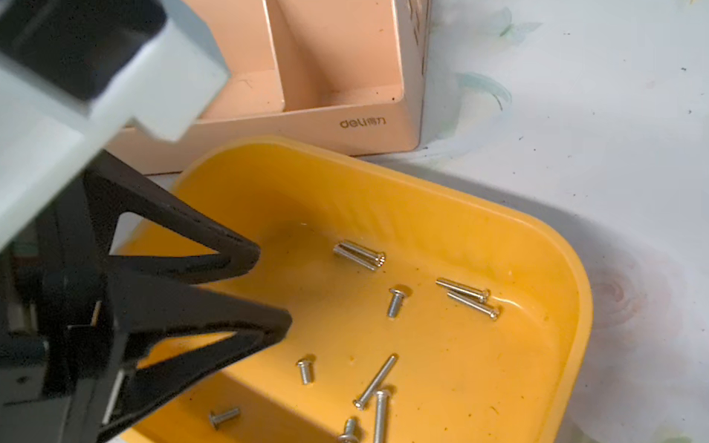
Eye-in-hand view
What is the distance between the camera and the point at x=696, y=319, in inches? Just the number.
9.7
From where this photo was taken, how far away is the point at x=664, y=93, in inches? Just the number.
13.4
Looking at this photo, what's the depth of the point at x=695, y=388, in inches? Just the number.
8.9
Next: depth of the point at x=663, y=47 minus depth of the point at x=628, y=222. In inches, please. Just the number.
2.8
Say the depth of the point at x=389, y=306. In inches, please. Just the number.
12.0
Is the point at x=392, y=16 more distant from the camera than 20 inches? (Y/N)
N
